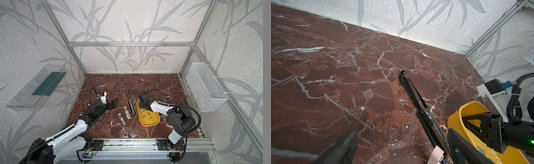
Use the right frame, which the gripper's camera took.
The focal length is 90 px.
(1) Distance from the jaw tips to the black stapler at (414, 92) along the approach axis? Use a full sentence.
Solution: The forward offset of the black stapler at (414, 92) from the gripper's fingertips along the approach axis is 18.3 centimetres.
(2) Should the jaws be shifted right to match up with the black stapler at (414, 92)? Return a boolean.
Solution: true
